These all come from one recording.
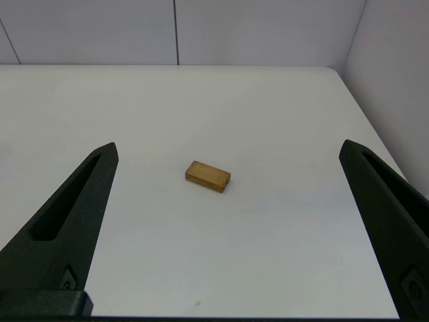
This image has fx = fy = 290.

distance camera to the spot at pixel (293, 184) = 0.45 metres
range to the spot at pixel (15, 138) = 0.52 metres
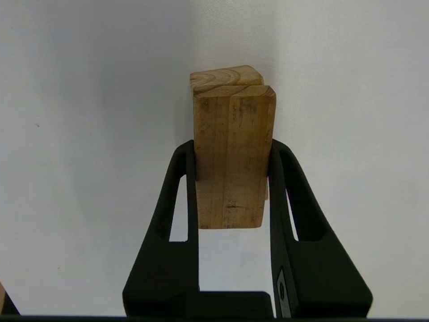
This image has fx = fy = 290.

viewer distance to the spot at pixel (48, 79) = 0.12 metres
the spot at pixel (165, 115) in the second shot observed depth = 0.14 metres
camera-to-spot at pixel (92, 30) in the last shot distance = 0.12 metres
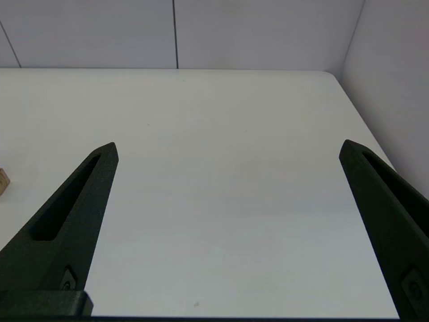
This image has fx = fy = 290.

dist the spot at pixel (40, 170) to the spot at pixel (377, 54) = 0.70 metres
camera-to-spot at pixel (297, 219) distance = 0.40 metres
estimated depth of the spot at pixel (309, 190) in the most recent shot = 0.45 metres
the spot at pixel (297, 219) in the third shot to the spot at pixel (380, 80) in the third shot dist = 0.40 metres
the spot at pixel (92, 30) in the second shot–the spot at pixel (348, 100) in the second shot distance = 0.12 metres
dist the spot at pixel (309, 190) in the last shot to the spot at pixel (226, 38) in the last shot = 0.45 metres
